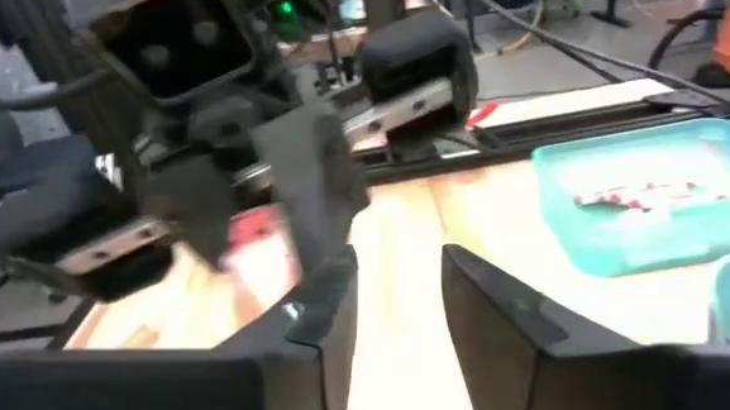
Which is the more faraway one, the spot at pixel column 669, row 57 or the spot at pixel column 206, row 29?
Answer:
The spot at pixel column 669, row 57
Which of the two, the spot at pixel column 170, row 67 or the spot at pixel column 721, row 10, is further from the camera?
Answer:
The spot at pixel column 721, row 10
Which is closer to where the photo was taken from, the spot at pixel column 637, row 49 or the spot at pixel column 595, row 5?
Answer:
The spot at pixel column 637, row 49
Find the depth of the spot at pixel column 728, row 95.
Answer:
Around 0.49 m
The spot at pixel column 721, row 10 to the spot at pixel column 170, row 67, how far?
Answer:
Around 3.52 m
